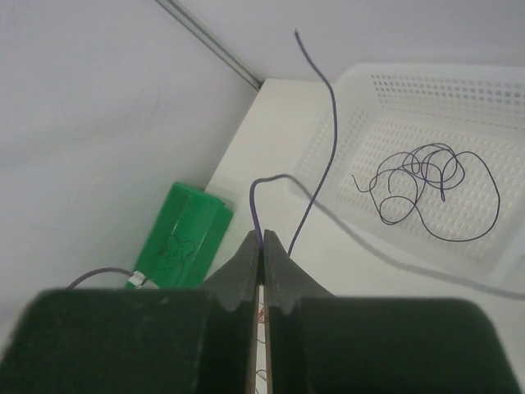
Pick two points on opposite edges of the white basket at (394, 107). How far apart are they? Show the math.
Actual size: about 28.6 cm
Edges: (420, 259), (426, 65)
Size in the image = sqrt((426 - 420)^2 + (259 - 65)^2) = 194 px
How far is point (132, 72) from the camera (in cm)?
75.7
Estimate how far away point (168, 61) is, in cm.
79.7
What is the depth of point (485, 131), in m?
0.47
